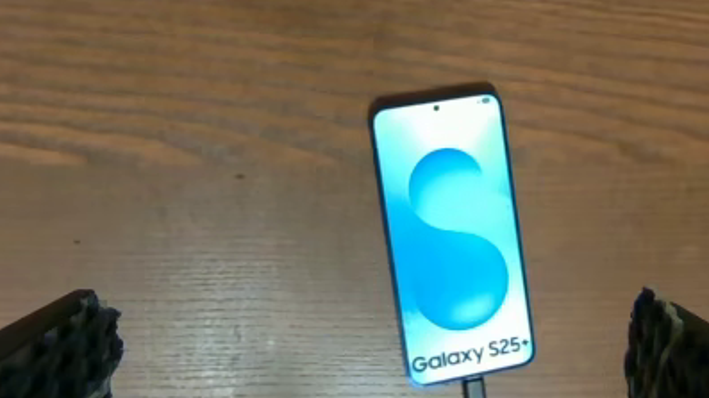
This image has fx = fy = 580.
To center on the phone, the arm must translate right.
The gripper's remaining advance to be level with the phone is 19.4 cm.
